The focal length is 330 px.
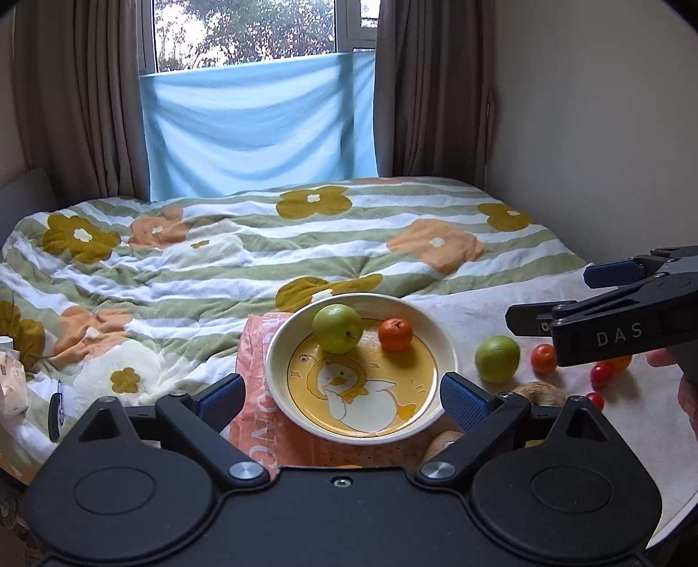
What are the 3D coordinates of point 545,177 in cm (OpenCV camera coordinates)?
(82.7, -51.4, 106.3)

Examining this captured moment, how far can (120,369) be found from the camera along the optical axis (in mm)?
547

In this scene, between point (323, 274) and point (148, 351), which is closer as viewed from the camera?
point (148, 351)

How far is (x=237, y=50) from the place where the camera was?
1.084 metres

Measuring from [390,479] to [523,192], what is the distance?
149.9 cm

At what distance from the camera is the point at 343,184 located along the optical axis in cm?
125.6

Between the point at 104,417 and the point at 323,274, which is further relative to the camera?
the point at 323,274

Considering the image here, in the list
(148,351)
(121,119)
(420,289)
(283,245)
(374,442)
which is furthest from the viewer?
(121,119)

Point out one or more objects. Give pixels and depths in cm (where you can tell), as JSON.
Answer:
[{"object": "pink printed bag", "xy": [258, 419], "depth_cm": 29.7}, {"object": "wall", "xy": [611, 131]}, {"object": "small orange", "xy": [395, 335], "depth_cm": 35.3}, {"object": "green apple", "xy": [337, 328], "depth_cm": 34.2}, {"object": "flowered quilt", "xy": [262, 244], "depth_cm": 92.8}]

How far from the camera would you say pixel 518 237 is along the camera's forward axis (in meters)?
0.937

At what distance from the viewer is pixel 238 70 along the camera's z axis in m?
1.134

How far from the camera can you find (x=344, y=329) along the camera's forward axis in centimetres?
34.4

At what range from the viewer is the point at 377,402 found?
31.5cm

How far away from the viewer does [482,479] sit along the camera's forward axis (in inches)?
2.21

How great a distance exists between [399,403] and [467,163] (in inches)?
59.48

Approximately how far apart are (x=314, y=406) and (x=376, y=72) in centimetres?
141.5

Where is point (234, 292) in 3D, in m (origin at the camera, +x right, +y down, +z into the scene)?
(-0.270, -0.029, 0.781)

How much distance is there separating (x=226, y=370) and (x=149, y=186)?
4.131ft
